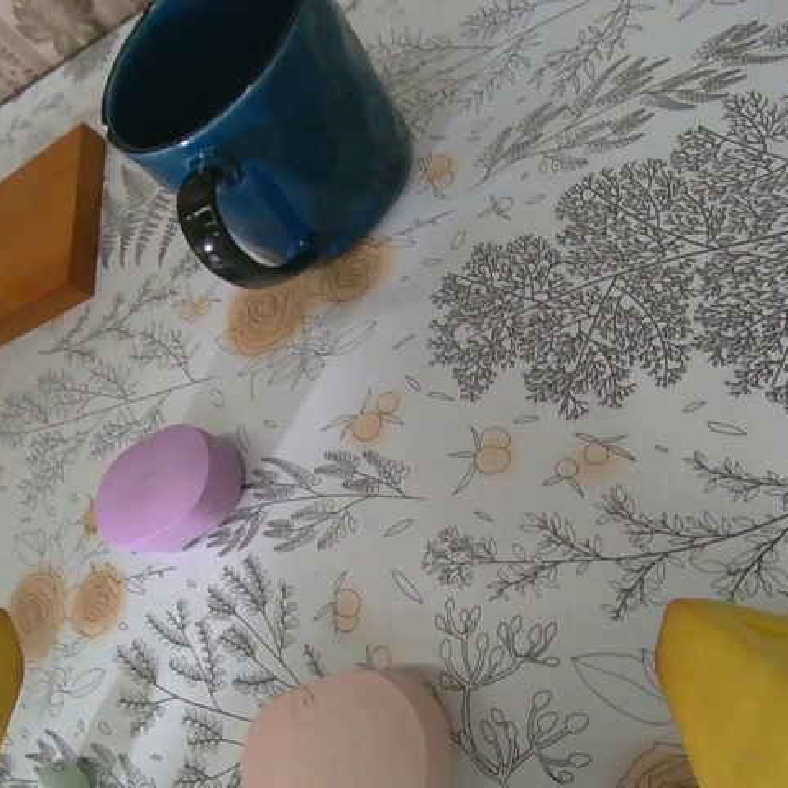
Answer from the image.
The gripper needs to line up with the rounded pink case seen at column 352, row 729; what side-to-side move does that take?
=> Right 5 mm.
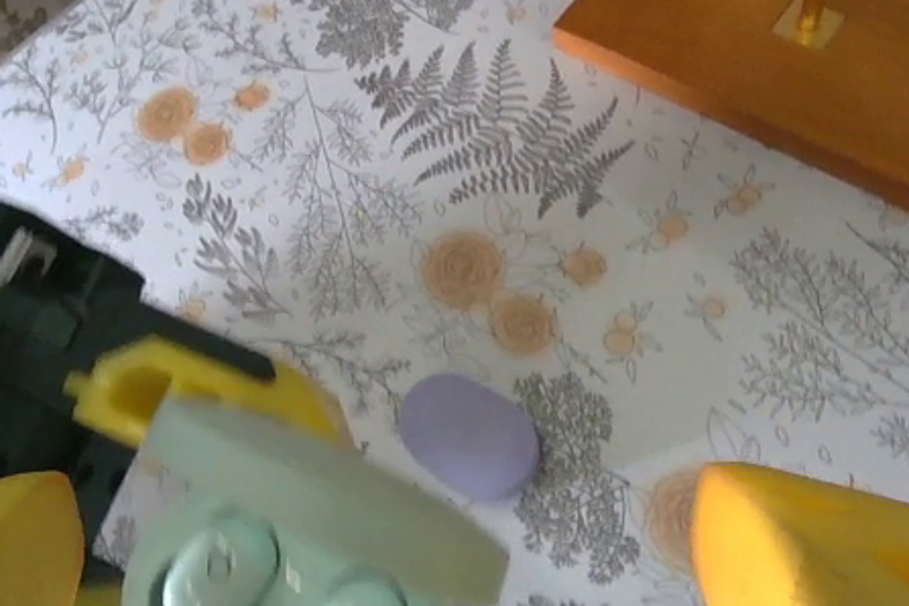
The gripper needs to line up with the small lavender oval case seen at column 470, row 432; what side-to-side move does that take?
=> Right 38 mm.
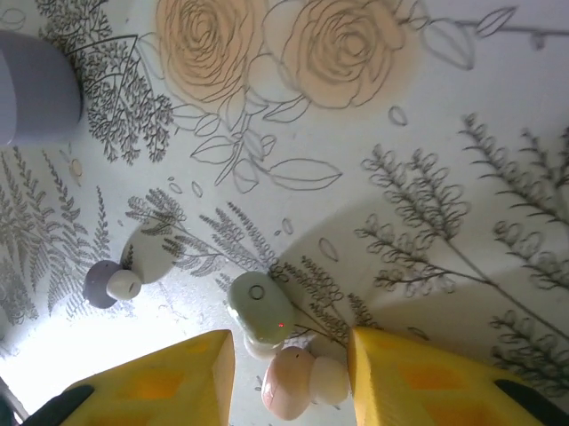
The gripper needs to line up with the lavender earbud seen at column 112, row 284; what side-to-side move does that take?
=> Left 68 mm.
